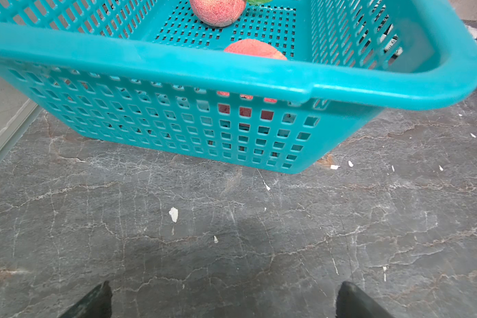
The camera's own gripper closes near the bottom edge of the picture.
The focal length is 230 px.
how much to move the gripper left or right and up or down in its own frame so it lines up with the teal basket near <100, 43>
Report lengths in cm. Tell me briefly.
Go 4.5 centimetres left and 8.8 centimetres up.
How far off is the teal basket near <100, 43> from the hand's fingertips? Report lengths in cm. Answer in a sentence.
Measured from the fingertips, the teal basket near <100, 43> is 10.5 centimetres away.
